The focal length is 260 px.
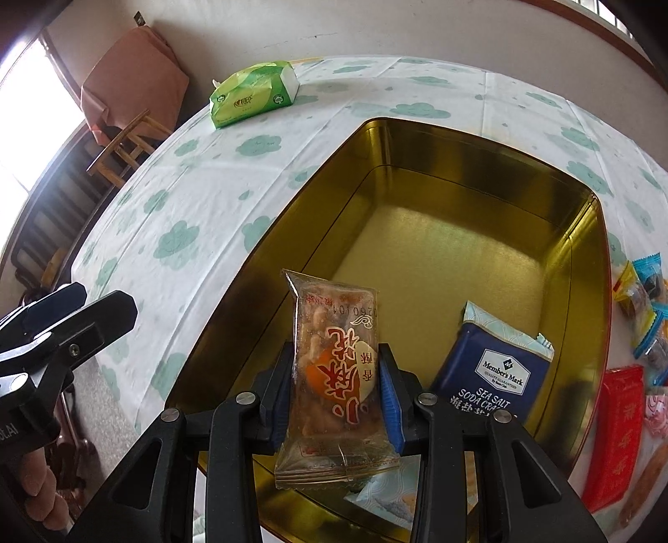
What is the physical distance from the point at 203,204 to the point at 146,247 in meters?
0.089

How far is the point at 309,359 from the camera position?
0.102 meters

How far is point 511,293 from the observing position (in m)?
0.133

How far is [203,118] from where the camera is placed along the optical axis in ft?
1.290

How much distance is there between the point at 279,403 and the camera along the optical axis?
0.079 m

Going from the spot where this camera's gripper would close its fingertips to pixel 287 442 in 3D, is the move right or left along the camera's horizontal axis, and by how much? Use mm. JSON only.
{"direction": "left", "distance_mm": 20}

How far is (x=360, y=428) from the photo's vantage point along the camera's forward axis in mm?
93

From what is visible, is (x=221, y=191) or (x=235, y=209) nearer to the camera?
(x=235, y=209)

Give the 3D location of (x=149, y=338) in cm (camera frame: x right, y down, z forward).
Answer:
(-16.2, 4.8, 17.9)

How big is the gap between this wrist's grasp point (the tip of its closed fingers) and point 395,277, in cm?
6.0

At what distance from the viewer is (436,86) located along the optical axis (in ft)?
0.871

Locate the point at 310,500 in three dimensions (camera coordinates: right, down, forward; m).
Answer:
(-0.013, 0.120, 0.104)

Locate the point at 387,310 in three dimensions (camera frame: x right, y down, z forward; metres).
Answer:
(0.031, 0.016, 0.148)

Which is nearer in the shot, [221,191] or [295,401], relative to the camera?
[295,401]

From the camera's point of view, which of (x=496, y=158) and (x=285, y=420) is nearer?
(x=285, y=420)

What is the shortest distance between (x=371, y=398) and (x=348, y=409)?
0.034ft

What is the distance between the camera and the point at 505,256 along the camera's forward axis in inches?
5.66

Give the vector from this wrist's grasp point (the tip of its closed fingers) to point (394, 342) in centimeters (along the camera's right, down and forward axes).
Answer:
(3.2, -0.3, 1.0)

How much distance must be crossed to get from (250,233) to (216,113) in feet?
0.886

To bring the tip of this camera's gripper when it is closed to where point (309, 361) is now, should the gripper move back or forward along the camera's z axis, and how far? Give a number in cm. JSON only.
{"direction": "back", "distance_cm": 2.8}

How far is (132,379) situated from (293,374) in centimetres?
18.4

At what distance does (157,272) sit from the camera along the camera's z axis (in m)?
0.212

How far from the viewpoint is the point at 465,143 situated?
0.452ft

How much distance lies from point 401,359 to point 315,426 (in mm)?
64

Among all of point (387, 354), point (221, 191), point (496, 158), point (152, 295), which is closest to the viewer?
point (387, 354)

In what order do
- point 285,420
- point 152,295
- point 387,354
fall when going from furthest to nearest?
1. point 152,295
2. point 387,354
3. point 285,420

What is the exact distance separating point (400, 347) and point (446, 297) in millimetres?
41
